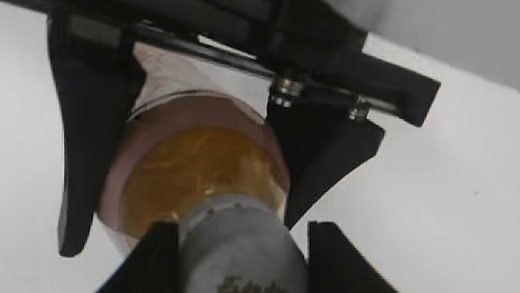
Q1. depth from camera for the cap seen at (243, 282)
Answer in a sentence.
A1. It's roughly 4.3 in from the lens.

